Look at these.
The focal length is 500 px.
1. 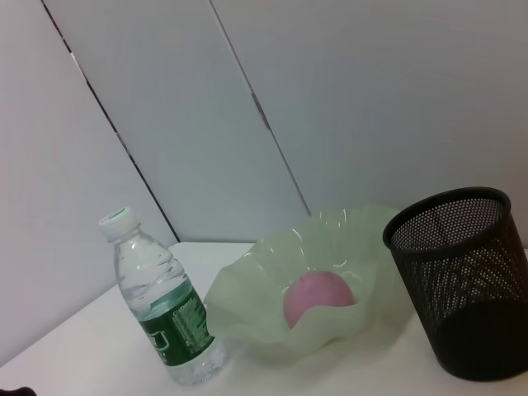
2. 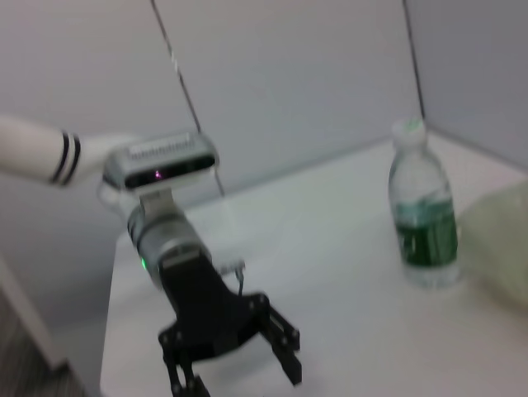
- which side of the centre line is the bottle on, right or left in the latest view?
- Right
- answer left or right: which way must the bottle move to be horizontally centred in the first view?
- Right
